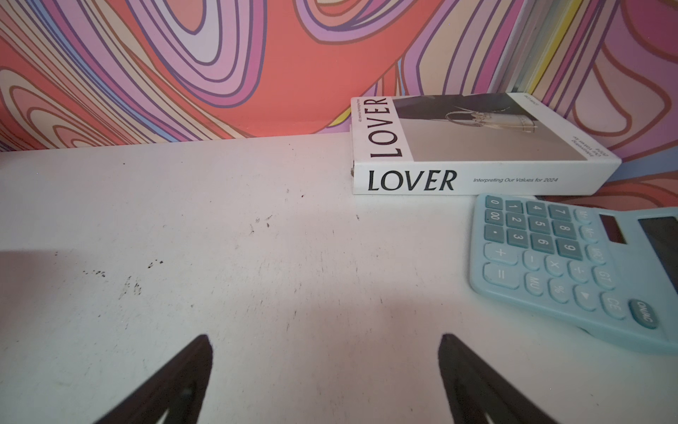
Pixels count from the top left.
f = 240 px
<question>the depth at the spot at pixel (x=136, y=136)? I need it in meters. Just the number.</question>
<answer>0.411</answer>
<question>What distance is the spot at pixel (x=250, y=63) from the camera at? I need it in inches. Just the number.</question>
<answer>13.9</answer>
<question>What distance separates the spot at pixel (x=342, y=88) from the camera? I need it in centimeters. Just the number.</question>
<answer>37.1</answer>
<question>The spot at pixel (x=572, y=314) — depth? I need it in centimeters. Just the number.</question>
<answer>16.3</answer>
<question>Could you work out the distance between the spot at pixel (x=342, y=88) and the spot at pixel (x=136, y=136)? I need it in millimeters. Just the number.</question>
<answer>362</answer>
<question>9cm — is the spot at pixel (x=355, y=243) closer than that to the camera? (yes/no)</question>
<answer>no</answer>
